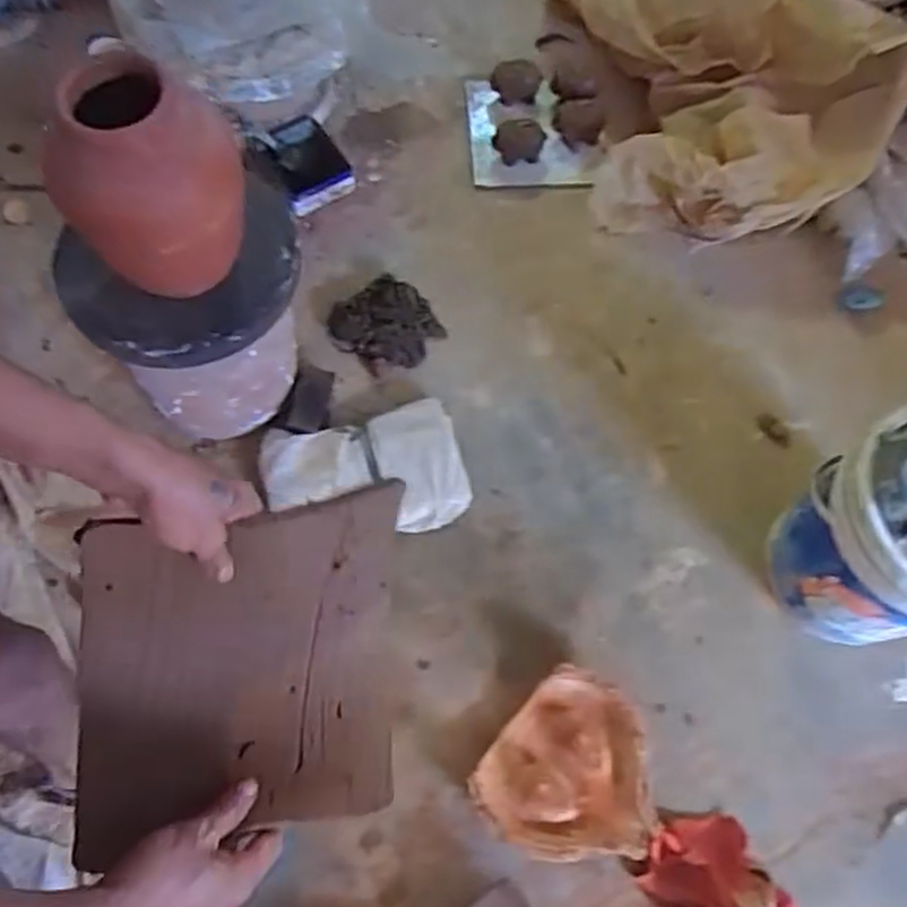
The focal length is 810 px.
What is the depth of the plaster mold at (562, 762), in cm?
123.8
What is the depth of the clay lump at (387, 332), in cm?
154.2
